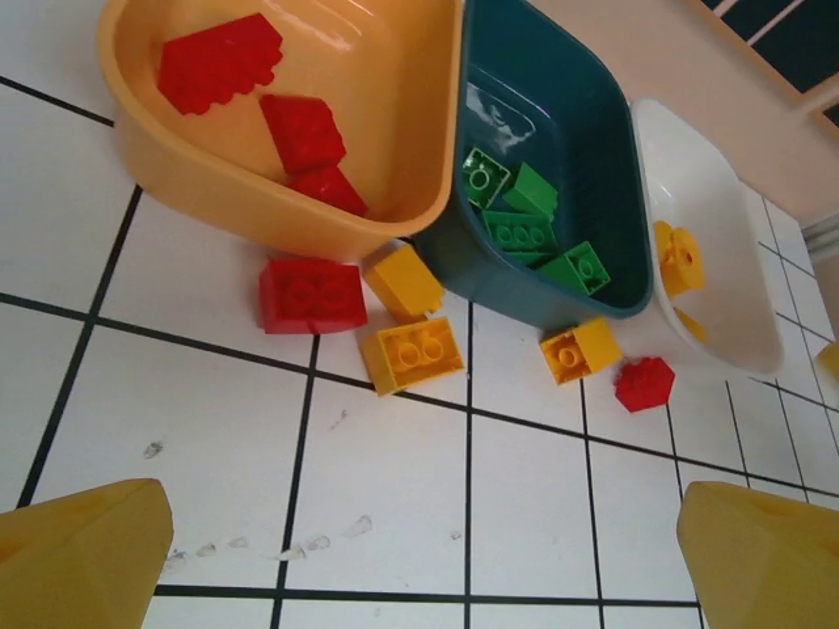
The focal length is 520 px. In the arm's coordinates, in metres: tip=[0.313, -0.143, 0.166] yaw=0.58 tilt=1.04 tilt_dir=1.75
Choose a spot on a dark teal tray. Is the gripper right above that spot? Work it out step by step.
Dark teal tray: pixel (543, 105)
Going straight down, the gripper lands at: (211, 539)
Offset right in the image ≈ 0.211 m
Offset up in the image ≈ 0.353 m
Image right, in the arm's axes = (cos(yaw), sin(yaw)) = (cos(0.58), sin(0.58)) = (0.836, 0.548)
Image up, in the arm's axes = (-sin(yaw), cos(yaw)) = (-0.548, 0.836)
Move = offset right × image right + offset up × image up = 0.211 × (0.836, 0.548) + 0.353 × (-0.548, 0.836) = (-0.017, 0.411) m
Goal = tip + move = (0.313, -0.143) + (-0.017, 0.411) = (0.296, 0.268) m
Distance to move = √((-0.017)² + 0.411²) = 0.411 m
Lined up (within 0.02 m)? 0.411 ≥ 0.02, so no
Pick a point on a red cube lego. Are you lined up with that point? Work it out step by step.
Red cube lego: pixel (302, 123)
Going straight down, the gripper lands at: (211, 539)
Offset right in the image ≈ 0.004 m
Offset up in the image ≈ 0.211 m
Image right, in the arm's axes = (cos(yaw), sin(yaw)) = (cos(0.58), sin(0.58)) = (0.836, 0.548)
Image up, in the arm's axes = (-sin(yaw), cos(yaw)) = (-0.548, 0.836)
Move = offset right × image right + offset up × image up = 0.004 × (0.836, 0.548) + 0.211 × (-0.548, 0.836) = (-0.112, 0.179) m
Goal = tip + move = (0.313, -0.143) + (-0.112, 0.179) = (0.201, 0.036) m
Distance to move = √((-0.112)² + 0.179²) = 0.211 m
Lined up (within 0.02 m)? 0.211 ≥ 0.02, so no
